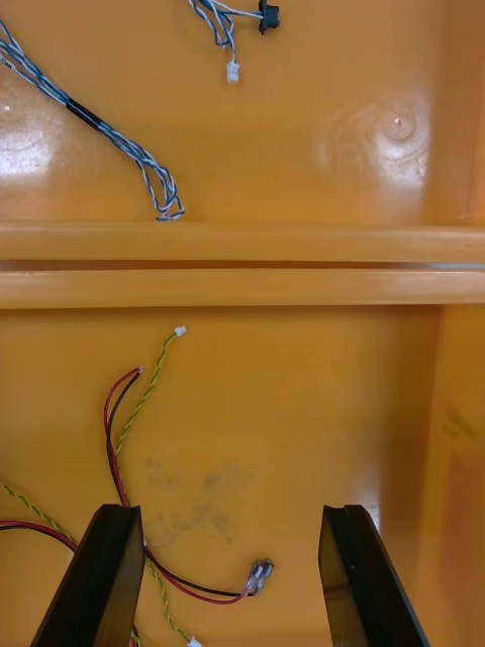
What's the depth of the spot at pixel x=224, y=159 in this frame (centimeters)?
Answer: 21.3cm
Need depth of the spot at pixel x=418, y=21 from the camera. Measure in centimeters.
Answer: 20.8cm
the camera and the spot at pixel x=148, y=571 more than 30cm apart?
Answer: Nope
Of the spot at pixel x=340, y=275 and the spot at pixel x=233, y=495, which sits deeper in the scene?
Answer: The spot at pixel x=233, y=495
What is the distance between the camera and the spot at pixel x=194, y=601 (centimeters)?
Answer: 25.5cm
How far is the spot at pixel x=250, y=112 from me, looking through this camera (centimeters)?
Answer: 21.0cm
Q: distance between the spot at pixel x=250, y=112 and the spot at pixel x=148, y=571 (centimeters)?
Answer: 27.8cm
